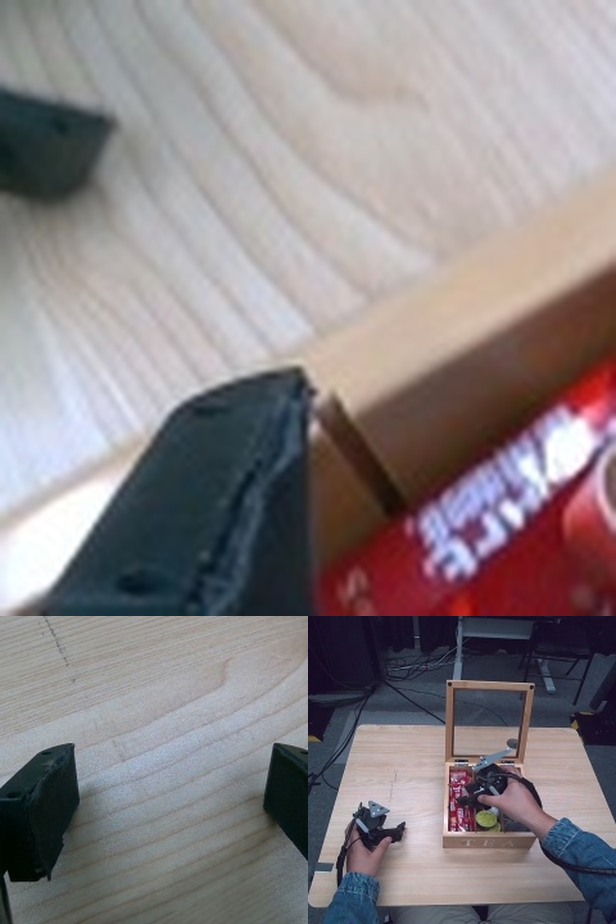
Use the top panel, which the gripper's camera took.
Tell me if the box wall at (x=577, y=299) is nearer to the camera than 31 centimeters.
Yes
How far away does point (x=490, y=426) sit from the point where this was shot, in centimetres?
Approx. 15.3 centimeters
Point (x=223, y=113) — depth, in centimetres?
Approx. 27.0 centimeters
How far away from the viewer does point (x=269, y=490) sit, in centimetres?
Approx. 8.7 centimeters
How much further from the lens than point (x=287, y=421) is point (x=421, y=409), in centimetres?
Approx. 5.0 centimeters
